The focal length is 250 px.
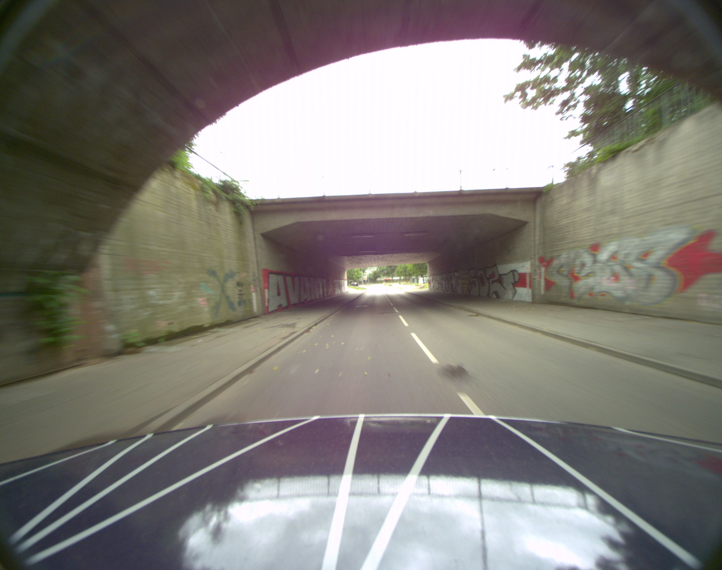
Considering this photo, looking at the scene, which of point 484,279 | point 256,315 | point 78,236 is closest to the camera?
point 78,236

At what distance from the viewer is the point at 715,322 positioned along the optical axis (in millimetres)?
6174

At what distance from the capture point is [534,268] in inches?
519

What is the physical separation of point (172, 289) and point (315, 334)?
4.58m

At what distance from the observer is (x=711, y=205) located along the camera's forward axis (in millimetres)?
6210

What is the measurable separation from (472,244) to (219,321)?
60.0ft

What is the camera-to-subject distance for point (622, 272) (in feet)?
28.1

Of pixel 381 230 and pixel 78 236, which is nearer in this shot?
pixel 78 236

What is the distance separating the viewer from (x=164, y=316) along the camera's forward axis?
7.26 meters

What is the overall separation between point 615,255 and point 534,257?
4459 millimetres

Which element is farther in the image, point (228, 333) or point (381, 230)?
point (381, 230)

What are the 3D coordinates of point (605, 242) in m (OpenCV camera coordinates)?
(8.73, -1.62, 9.10)

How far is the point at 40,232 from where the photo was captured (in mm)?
3995

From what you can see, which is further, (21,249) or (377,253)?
(377,253)

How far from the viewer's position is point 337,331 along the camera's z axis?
9.36m

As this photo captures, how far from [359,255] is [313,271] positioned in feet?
19.4

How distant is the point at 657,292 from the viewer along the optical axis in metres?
7.45

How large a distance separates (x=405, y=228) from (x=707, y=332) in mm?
11734

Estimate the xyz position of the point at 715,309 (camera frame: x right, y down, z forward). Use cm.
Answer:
(859, 51, 617)

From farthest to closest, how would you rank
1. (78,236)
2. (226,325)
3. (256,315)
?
(256,315)
(226,325)
(78,236)

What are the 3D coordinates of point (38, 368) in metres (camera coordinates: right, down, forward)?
(-5.64, 1.41, 4.41)

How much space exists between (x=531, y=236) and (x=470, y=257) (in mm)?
8614

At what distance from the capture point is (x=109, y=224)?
480 cm
